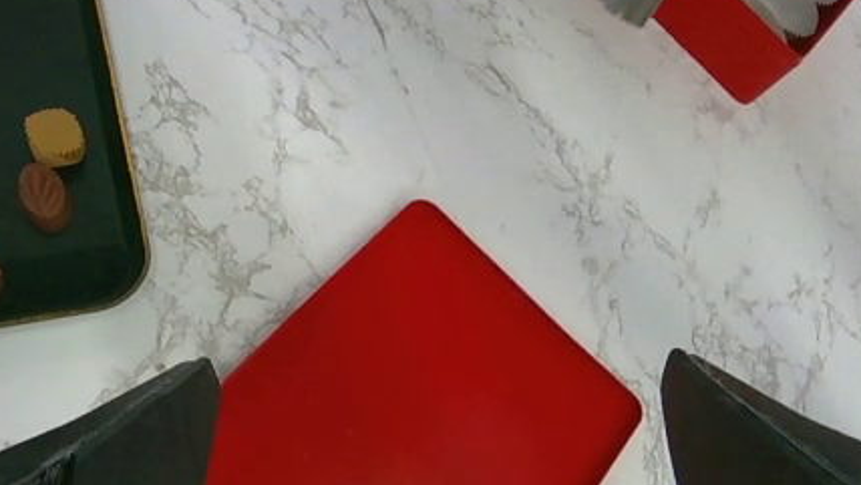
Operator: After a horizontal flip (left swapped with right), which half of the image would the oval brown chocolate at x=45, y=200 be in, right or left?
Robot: Right.
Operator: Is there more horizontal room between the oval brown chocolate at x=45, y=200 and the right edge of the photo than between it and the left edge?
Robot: Yes.
